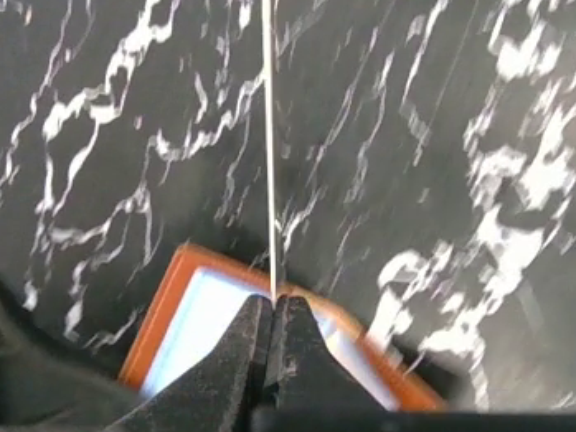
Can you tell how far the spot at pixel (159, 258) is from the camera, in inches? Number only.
15.3

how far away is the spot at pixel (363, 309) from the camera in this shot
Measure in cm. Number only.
34.1

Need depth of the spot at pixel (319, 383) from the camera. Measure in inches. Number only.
3.7

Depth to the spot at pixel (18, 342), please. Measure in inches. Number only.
11.6

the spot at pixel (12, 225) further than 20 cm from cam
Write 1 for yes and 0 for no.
1

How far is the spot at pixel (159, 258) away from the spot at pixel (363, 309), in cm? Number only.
11.7

